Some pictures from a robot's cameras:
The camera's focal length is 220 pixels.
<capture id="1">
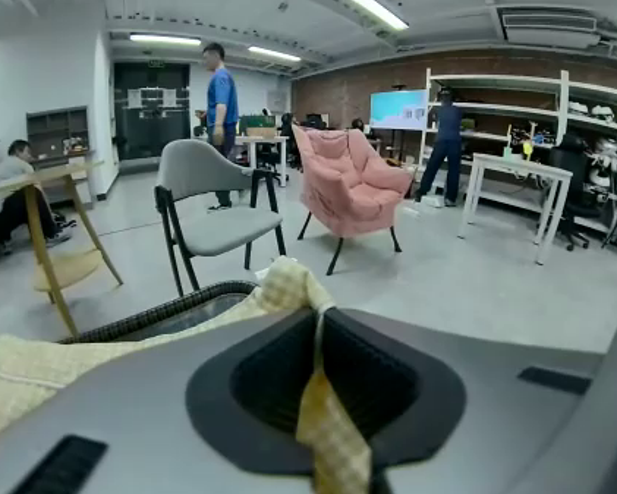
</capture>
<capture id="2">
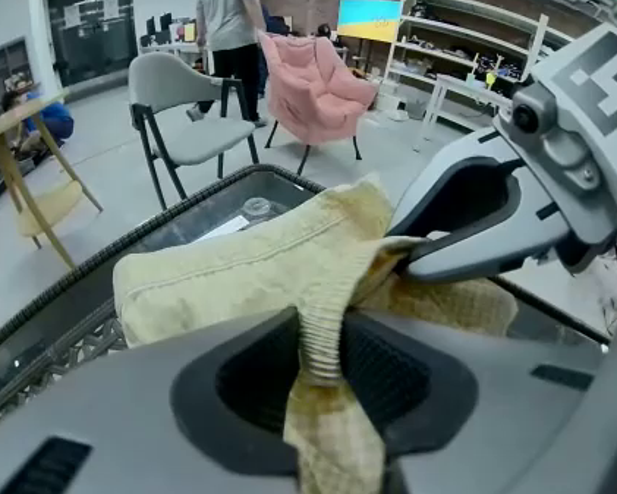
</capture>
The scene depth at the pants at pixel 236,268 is 0.18 m.
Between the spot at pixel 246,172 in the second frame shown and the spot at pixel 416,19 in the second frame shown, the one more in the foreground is the spot at pixel 246,172 in the second frame shown.
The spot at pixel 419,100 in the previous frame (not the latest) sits 3.08 m from the camera.
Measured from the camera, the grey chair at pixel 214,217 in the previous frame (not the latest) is 0.94 m away.
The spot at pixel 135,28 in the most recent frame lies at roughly 2.61 m from the camera.
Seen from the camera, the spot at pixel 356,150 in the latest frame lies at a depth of 1.63 m.
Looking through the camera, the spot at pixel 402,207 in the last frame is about 0.15 m away.
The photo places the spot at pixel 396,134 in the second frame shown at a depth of 2.20 m.
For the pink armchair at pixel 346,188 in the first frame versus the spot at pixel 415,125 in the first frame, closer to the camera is the pink armchair at pixel 346,188 in the first frame.
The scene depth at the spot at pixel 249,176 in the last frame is 0.29 m.
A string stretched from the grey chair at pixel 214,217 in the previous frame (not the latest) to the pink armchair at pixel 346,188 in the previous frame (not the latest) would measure 0.68 m.
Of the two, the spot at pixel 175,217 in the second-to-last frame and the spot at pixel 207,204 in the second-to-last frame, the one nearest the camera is the spot at pixel 175,217 in the second-to-last frame.
